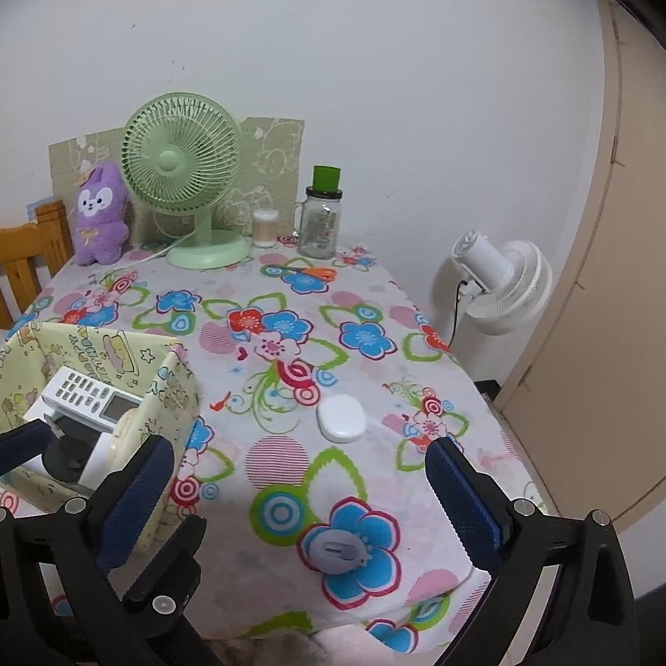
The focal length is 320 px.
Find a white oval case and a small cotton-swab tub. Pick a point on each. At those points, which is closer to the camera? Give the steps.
White oval case: pixel (341, 418), depth ≈ 29.7 cm
Small cotton-swab tub: pixel (266, 228), depth ≈ 62.6 cm
Compare the depths: 29.7 < 62.6
Closer: white oval case
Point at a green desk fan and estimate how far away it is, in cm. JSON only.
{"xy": [181, 154], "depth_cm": 37.9}
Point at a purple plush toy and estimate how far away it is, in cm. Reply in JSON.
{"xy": [99, 215], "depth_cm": 50.2}
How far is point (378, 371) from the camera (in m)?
0.377
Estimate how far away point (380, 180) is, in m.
0.660
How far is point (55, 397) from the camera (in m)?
0.234
